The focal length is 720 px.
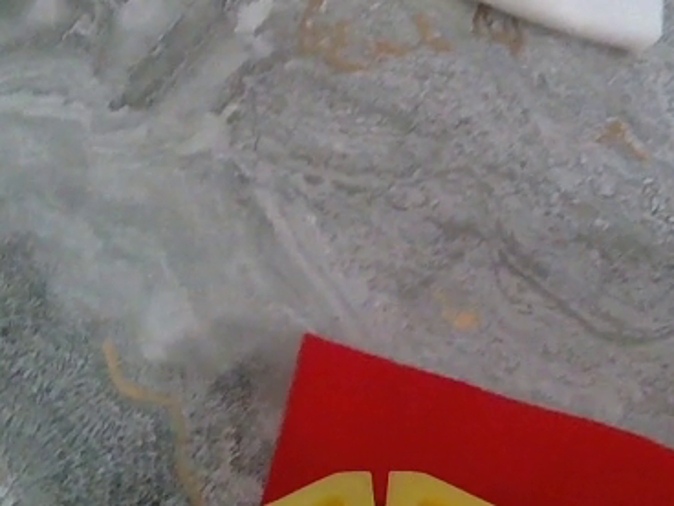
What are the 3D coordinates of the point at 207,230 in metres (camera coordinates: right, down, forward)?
(-0.029, -0.005, 0.161)

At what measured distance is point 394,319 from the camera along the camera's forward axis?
0.537 feet

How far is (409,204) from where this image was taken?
16.8cm

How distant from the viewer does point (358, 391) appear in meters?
0.159

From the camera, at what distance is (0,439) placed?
14.9 centimetres

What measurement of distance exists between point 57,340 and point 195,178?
0.045 metres

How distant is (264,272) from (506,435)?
66mm

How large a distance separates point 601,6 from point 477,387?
9.7 cm

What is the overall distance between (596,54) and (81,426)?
5.94 inches

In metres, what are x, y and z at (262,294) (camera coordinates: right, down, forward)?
(-0.016, 0.009, 0.161)

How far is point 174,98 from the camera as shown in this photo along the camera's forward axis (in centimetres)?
16.5

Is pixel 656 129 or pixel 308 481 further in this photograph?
pixel 656 129

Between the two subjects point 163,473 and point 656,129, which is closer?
point 163,473

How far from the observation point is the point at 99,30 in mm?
165

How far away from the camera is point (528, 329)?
0.168 meters

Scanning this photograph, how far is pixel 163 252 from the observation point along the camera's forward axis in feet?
0.523

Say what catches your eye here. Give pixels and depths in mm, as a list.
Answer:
- red cloth [543,448]: 162 mm
